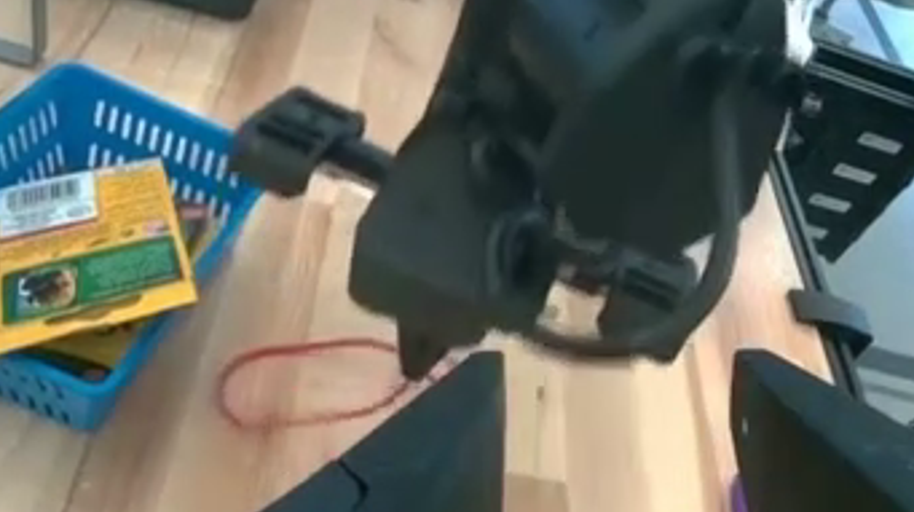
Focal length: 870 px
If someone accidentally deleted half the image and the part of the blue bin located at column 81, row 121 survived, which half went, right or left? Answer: Right.
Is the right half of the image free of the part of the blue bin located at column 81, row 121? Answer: Yes.
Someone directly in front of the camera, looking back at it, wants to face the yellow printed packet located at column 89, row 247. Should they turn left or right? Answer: Right.
